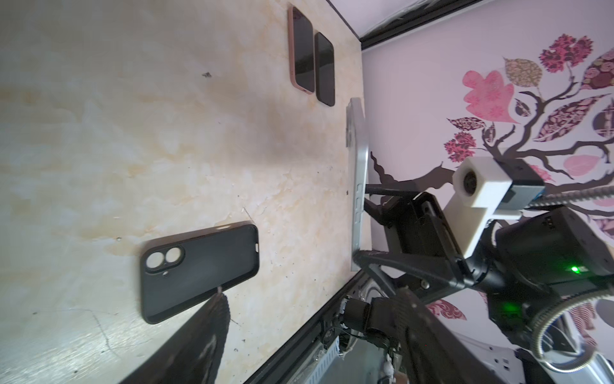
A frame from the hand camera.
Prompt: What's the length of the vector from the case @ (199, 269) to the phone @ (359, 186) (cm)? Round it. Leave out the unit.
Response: 23

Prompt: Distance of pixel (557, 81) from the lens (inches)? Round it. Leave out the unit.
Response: 21

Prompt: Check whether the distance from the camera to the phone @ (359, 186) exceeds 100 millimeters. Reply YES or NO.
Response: YES

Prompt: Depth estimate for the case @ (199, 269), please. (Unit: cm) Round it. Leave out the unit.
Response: 26

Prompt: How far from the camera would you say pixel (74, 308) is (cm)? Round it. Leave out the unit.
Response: 18

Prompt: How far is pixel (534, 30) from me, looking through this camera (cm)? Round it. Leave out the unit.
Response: 55

